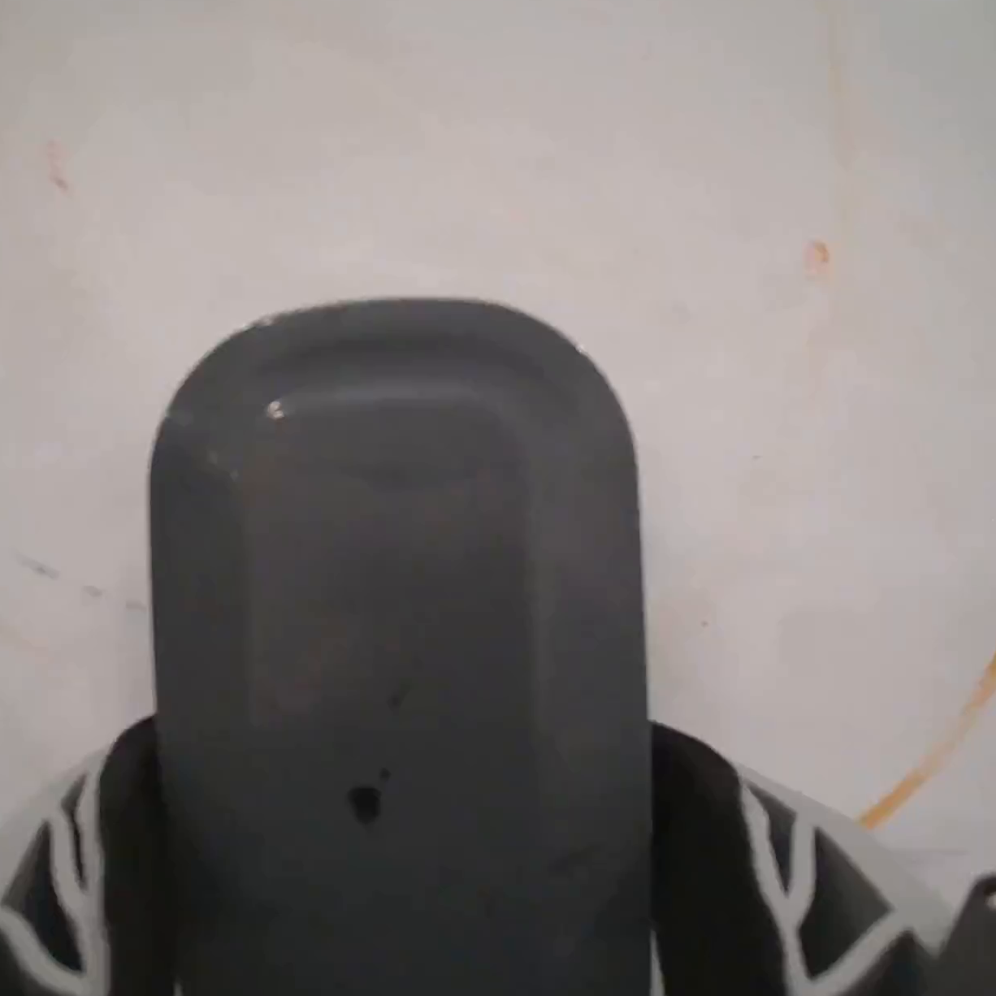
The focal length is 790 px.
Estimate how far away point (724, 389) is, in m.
0.109
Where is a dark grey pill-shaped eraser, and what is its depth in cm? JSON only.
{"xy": [395, 489], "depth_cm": 8.9}
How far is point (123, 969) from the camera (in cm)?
7.0
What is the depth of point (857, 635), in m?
0.109
